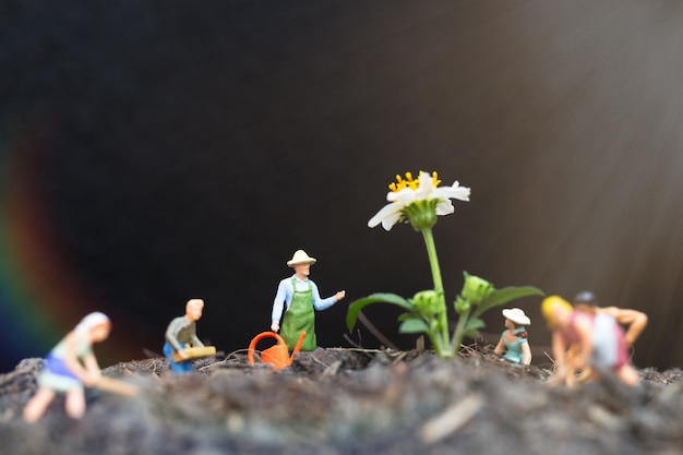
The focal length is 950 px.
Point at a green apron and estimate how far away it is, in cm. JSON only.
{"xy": [300, 319], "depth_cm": 19.7}
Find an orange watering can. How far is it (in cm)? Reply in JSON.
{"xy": [275, 350], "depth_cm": 18.3}
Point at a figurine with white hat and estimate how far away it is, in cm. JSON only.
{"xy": [299, 303], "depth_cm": 19.8}
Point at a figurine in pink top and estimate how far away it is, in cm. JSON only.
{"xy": [586, 343], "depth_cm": 13.6}
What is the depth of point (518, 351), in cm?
18.4
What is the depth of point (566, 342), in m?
0.143
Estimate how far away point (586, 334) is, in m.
0.136
